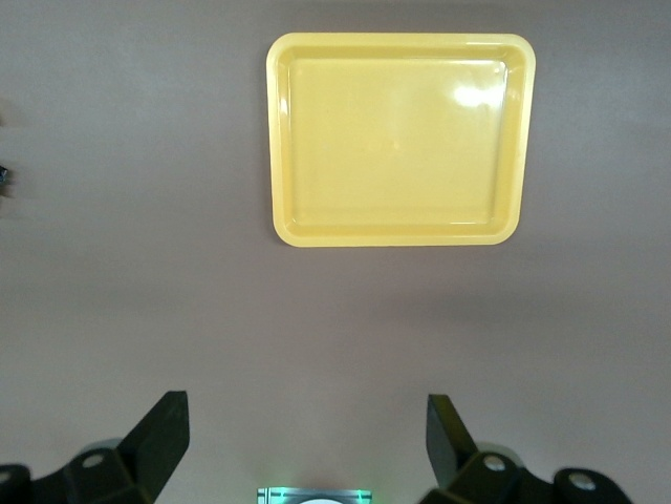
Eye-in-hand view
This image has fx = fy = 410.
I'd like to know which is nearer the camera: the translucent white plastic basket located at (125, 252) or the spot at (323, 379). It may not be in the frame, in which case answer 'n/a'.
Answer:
n/a
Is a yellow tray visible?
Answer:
yes
